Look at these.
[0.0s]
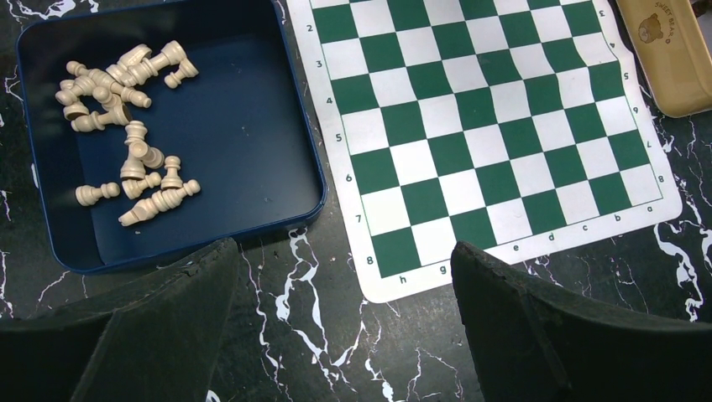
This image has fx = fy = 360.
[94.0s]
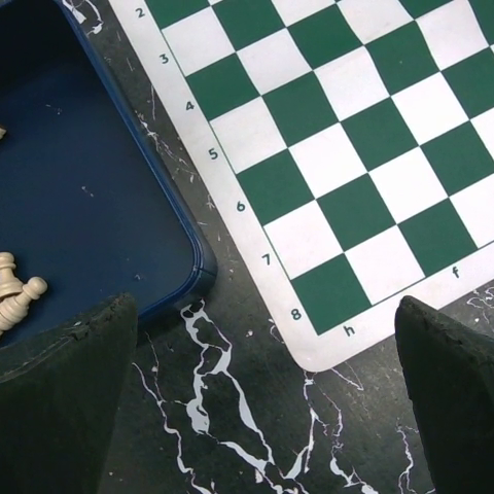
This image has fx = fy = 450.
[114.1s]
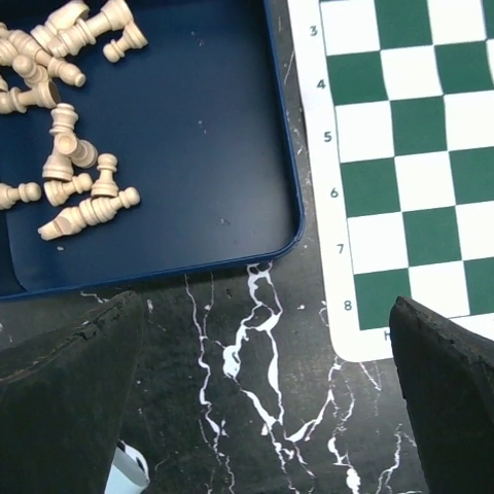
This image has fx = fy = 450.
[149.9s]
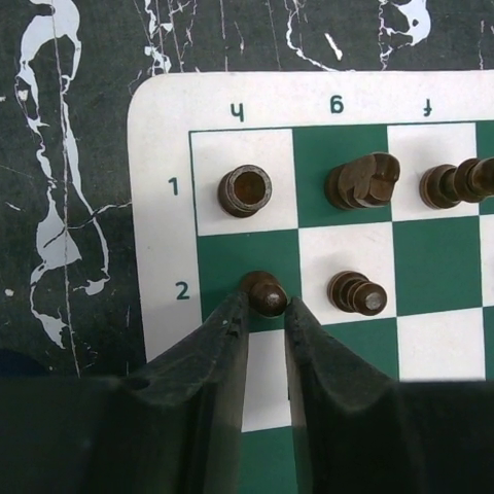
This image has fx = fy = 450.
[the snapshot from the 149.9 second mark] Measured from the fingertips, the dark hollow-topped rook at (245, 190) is 1.5 in away.
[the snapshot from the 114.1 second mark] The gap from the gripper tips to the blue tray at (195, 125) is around 7.1 in.
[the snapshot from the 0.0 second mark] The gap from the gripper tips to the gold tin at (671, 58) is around 16.0 in.
